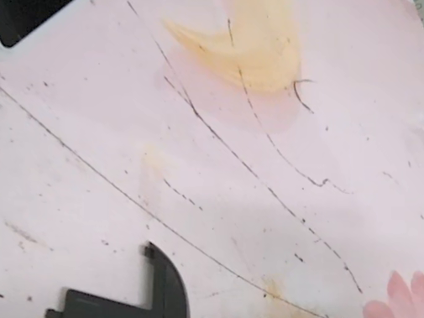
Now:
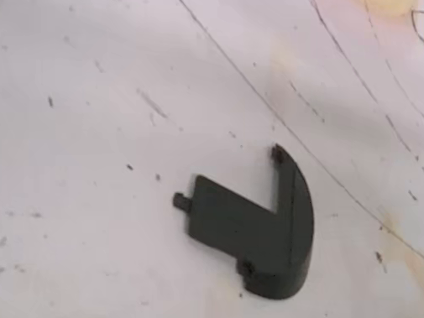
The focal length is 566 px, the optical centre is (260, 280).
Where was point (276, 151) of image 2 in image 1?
[148, 248]
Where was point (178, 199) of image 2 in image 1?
[49, 314]
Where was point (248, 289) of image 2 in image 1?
out of view
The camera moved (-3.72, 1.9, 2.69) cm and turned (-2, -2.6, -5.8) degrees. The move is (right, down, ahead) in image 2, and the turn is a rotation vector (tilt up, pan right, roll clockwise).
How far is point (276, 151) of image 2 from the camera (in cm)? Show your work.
Same point in image 1: (148, 248)
Lens distortion: small, but non-square pixels can throw off triangulation
Estimated depth ≈ 19.5 cm
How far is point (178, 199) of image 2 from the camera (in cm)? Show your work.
Same point in image 1: (49, 314)
Lens distortion: small, but non-square pixels can throw off triangulation
Estimated depth ≈ 15.9 cm
